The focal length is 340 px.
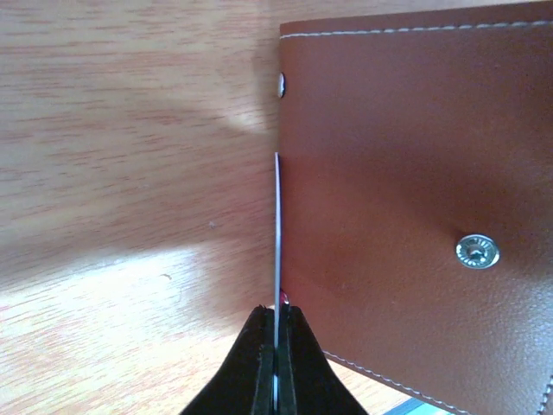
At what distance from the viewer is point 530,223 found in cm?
7.2

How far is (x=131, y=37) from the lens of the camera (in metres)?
0.08

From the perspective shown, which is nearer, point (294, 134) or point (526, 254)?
point (526, 254)

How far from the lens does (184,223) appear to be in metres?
0.11

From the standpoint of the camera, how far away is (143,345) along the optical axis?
0.394 ft

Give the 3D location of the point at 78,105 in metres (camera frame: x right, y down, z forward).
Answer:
(-0.049, -0.025, 0.083)

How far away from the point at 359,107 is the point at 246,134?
0.115ft

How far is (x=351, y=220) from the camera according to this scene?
9.9 centimetres

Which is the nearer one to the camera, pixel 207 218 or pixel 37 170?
pixel 37 170

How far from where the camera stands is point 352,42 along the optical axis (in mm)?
83

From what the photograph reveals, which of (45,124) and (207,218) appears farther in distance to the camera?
(207,218)

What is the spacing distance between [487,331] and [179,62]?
4.10 inches

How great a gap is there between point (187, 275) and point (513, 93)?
0.10m

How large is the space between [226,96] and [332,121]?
31 mm

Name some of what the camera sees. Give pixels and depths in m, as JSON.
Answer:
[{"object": "brown leather-like card holder", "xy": [415, 215], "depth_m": 0.087}, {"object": "thin plastic credit card", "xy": [277, 215], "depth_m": 0.118}]

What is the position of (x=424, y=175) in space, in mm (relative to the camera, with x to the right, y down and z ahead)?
(37, -7, 83)

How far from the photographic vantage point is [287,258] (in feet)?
0.39

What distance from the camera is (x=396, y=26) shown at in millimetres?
76
